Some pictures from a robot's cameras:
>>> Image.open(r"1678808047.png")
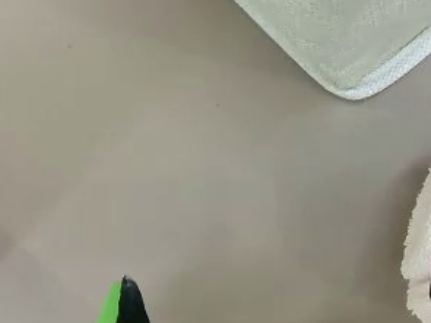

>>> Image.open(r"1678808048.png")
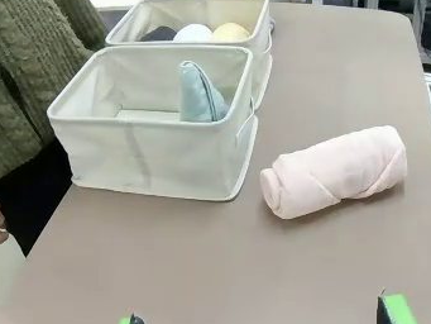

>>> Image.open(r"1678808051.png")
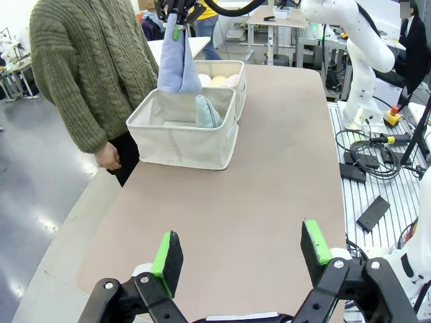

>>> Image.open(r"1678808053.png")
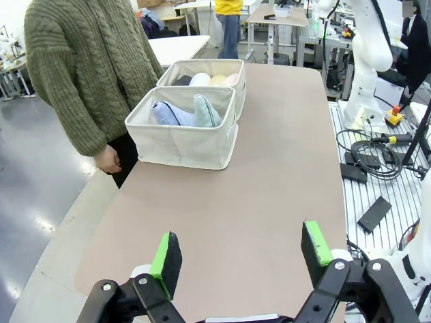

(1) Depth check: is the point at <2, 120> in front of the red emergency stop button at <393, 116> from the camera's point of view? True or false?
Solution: false
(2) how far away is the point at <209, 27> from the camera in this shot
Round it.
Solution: The depth is 378 cm.
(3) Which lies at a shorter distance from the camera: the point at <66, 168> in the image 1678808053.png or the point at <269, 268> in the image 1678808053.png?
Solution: The point at <269, 268> in the image 1678808053.png is nearer.
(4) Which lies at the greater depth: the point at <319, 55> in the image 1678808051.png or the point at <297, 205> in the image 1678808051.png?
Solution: That's the point at <319, 55> in the image 1678808051.png.
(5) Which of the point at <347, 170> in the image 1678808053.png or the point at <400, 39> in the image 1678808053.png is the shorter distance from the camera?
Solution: Looks like the point at <347, 170> in the image 1678808053.png.
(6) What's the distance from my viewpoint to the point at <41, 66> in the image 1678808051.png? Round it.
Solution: I'd estimate 51 cm.
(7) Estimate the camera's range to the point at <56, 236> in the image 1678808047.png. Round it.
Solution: Close to 28 cm.
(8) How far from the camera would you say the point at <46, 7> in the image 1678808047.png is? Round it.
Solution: It's about 28 cm away.
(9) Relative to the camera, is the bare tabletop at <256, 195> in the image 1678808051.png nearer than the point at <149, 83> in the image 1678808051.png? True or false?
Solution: true
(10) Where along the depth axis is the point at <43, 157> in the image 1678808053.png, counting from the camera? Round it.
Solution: I'd say 231 cm.
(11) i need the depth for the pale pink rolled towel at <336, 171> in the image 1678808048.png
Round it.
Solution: Around 61 cm.
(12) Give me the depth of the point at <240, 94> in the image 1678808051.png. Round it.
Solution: Estimated at 82 cm.
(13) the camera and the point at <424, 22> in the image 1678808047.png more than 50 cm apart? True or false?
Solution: false
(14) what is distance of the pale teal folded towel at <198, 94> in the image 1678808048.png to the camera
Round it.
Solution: Estimated at 59 cm.
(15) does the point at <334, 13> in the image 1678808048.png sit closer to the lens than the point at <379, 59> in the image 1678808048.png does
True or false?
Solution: false
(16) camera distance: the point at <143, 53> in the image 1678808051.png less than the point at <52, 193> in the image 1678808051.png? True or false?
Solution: true
